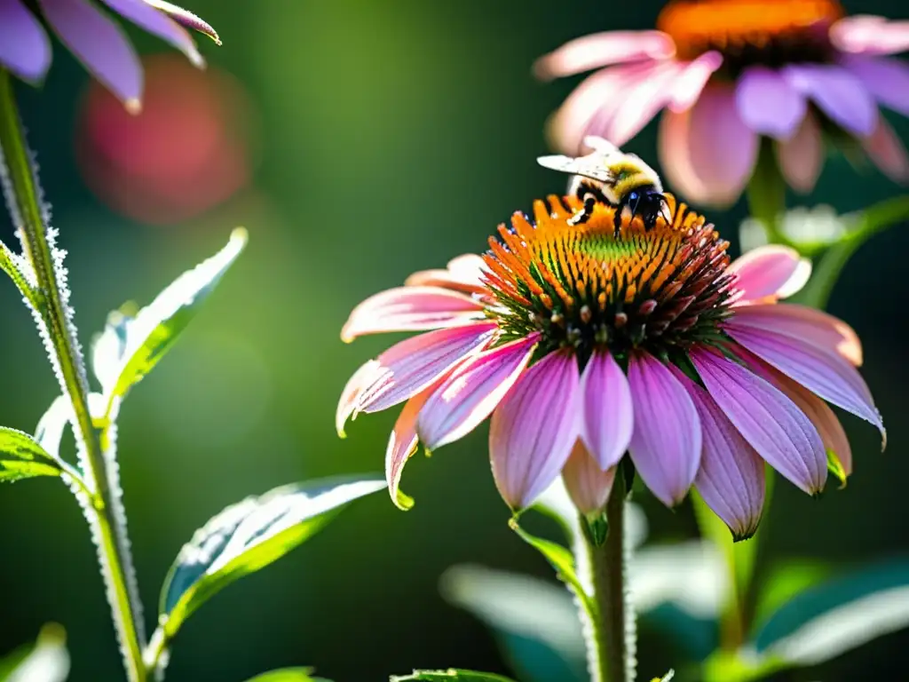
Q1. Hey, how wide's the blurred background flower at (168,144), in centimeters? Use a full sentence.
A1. The real width of the blurred background flower at (168,144) is roughly 7.1cm.

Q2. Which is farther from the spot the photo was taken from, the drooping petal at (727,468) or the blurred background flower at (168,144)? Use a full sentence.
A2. Given the drooping petal at (727,468) and the blurred background flower at (168,144), the farther one from the lens is the blurred background flower.

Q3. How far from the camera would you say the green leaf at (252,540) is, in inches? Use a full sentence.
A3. The camera sees the green leaf at (252,540) at a depth of 10.0in.

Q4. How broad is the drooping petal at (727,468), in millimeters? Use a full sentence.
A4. Width-wise, the drooping petal at (727,468) comes in at 10mm.

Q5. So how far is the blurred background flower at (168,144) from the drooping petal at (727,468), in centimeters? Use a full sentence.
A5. The segment joining the blurred background flower at (168,144) and the drooping petal at (727,468) has a length of 47.9cm.

